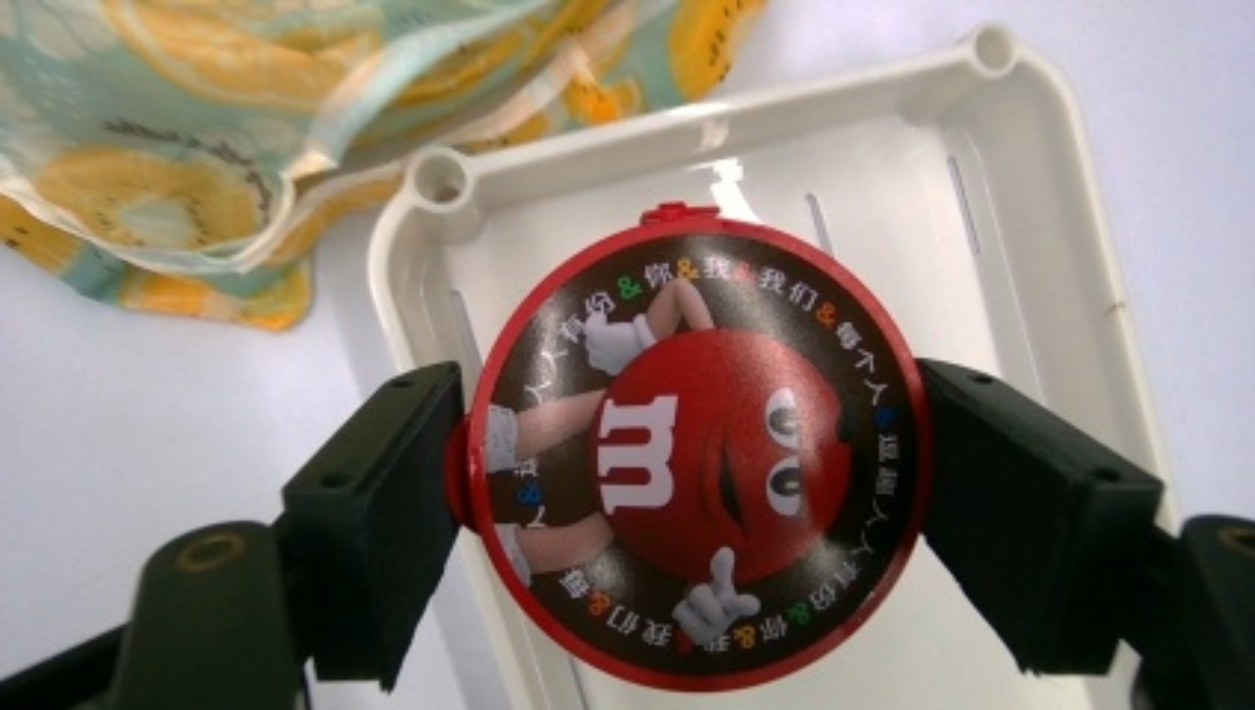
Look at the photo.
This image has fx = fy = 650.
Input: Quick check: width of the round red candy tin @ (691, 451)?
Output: 6.3 centimetres.
